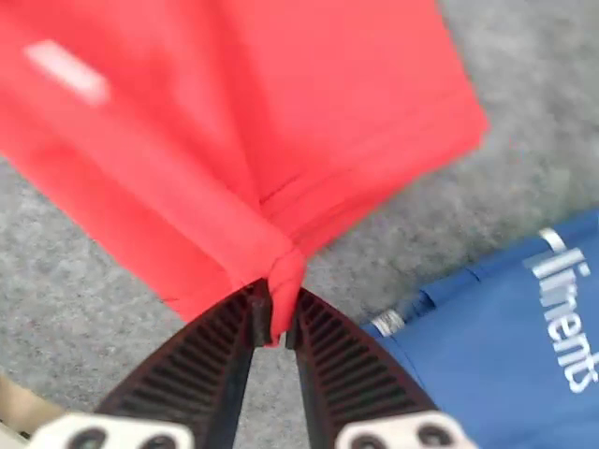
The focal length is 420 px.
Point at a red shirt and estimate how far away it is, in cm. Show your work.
Pixel: (235, 140)
Edge pixels: (21, 172), (424, 172)
Size in pixels = 424 - 21 = 403 px
Physical size ≈ 14.7 cm
Depth = focal length · physical size / size in pixels = 420 · 14.7 / 403 = 15.3 cm
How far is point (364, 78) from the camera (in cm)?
14.8
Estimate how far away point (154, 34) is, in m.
0.137
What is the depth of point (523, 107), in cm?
16.4
